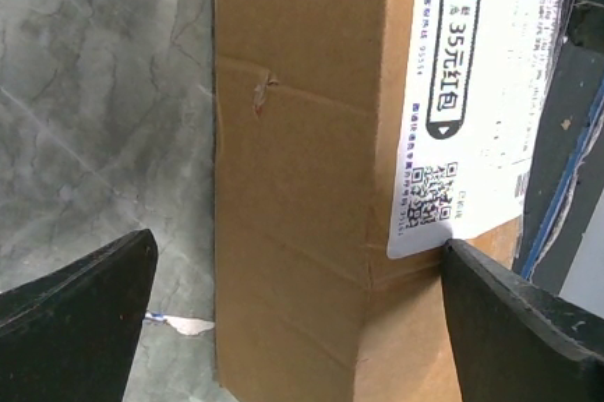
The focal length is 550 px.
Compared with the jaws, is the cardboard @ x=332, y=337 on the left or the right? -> Right.
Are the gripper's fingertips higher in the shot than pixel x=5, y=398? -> Yes.
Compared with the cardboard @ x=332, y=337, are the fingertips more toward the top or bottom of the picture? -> Top.
